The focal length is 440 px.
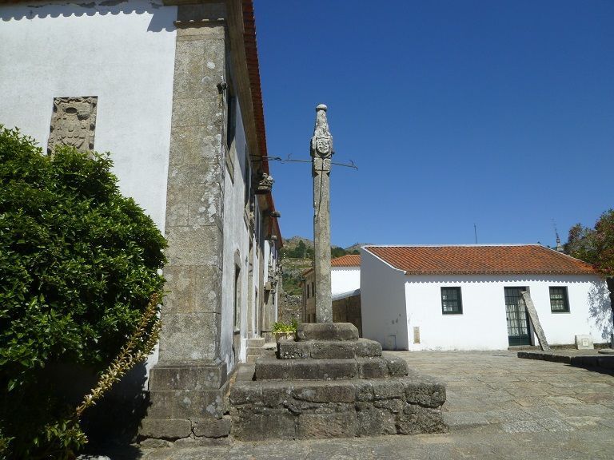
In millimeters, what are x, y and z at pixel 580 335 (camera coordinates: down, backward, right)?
(4127, -17266, 10719)

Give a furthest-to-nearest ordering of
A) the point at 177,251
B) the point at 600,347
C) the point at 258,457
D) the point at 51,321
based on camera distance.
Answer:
the point at 600,347, the point at 177,251, the point at 258,457, the point at 51,321

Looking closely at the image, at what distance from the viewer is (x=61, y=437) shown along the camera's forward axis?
3221 millimetres

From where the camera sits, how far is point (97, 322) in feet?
11.1

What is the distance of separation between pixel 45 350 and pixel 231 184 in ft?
12.5

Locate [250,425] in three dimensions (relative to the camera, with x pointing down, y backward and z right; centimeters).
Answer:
(200, -450, -58)

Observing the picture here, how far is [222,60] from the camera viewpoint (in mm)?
5355

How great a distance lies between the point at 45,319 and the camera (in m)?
2.97

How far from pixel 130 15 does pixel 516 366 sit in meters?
8.83

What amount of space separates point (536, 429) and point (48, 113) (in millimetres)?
6747

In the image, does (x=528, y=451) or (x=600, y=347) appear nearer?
(x=528, y=451)

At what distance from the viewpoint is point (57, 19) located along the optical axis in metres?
5.64

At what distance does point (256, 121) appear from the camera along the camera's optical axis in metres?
8.85

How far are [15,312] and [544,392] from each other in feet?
21.4

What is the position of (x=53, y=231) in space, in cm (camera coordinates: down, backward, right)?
(1, -327, -188)

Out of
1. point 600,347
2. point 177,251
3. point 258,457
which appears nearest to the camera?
point 258,457

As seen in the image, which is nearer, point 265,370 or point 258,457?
point 258,457

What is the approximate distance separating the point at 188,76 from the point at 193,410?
380 centimetres

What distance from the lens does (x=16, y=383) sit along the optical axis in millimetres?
3012

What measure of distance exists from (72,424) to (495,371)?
6958 millimetres

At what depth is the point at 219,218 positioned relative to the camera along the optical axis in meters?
5.04

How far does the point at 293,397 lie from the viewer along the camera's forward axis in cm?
457

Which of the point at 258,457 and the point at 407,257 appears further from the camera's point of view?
the point at 407,257
